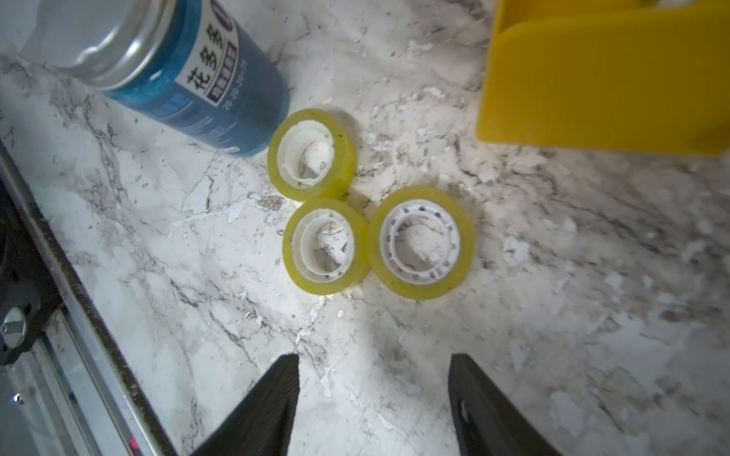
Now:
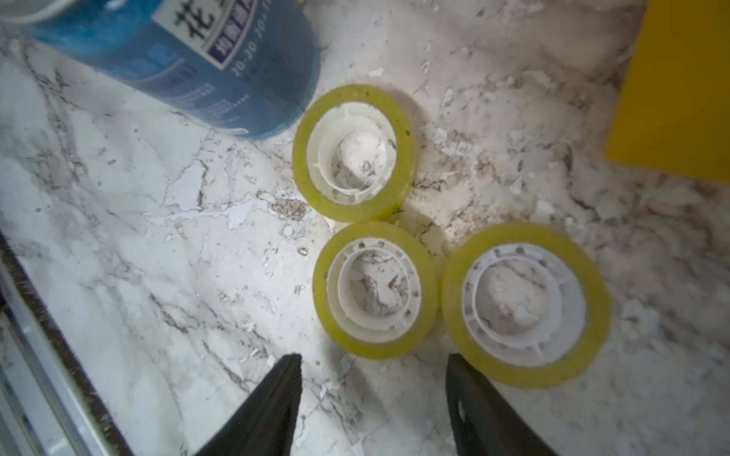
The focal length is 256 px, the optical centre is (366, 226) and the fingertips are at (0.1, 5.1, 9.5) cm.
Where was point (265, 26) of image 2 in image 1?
[243, 78]
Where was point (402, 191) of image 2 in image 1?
[339, 175]
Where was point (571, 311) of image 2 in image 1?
[452, 243]
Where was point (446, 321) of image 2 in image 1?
[372, 262]
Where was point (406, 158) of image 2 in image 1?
[340, 152]
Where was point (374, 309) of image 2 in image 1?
[332, 268]
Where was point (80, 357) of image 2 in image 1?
[116, 338]
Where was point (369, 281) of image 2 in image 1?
[328, 248]
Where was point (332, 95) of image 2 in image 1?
[292, 117]
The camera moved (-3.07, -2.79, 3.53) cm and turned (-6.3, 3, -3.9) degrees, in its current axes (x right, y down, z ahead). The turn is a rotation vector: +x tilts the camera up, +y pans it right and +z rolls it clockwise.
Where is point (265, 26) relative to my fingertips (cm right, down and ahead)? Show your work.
In image 1: (243, 78)
Lens distortion: small
Without the rotation = (243, 78) rotated by (6.3, -3, 3.9) degrees = (228, 23)
Shift in x = 228 - 265 = -37 px
Pixels from centre = 228 - 366 = -138 px
Depth = (focal length * move right - pixels from centre * move ahead) / shift = (256 * (-3.07) - (-138) * 3.53) / (-37) = (-785.92 - (-487.14)) / (-37) = -298.78 / (-37) = 8.1 cm
Right of the camera ≈ -3.2 cm
Down from the camera ≈ -5.9 cm
Offset = (right, down, depth) - fingertips = (-3.2, -5.9, 8.1) - (0.1, 5.1, 9.5) = (-3.3, -11.0, -1.4) cm
Between the fingers? no
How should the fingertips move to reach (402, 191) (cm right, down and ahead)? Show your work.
In image 1: (339, 175)
Lens distortion: small
Without the rotation = (339, 175) rotated by (6.3, -3, 3.9) degrees = (329, 142)
Shift in x = 329 - 402 = -73 px
Pixels from centre = 329 - 366 = -37 px
Depth = (focal length * move right - pixels from centre * move ahead) / shift = (256 * (-3.07) - (-37) * 3.53) / (-73) = (-785.92 - (-130.61)) / (-73) = -655.31 / (-73) = 9.0 cm
Right of the camera = (x - centre x) * depth / focal length = (402 - 366) * 9.0 / 256 = 1.3 cm
Down from the camera = (y - centre y) * depth / focal length = (191 - 226) * 9.0 / 256 = -1.2 cm
Offset = (right, down, depth) - fingertips = (1.3, -1.2, 9.0) - (0.1, 5.1, 9.5) = (1.2, -6.3, -0.5) cm
Between the fingers? no
